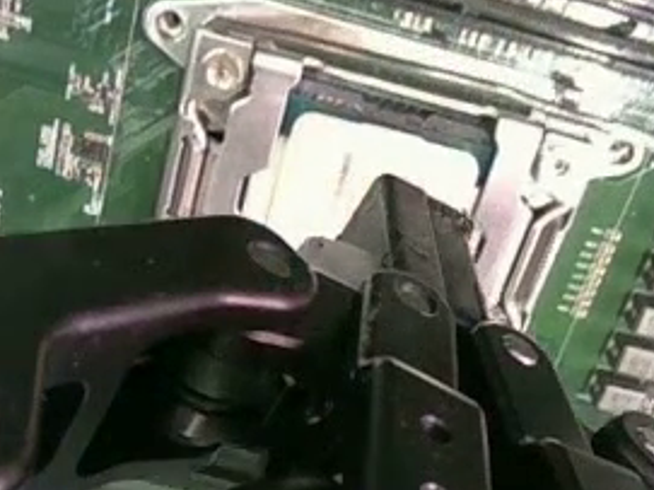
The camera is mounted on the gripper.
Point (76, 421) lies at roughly ten centimetres from the camera.
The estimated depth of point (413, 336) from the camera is eleven centimetres.
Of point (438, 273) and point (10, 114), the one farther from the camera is point (10, 114).
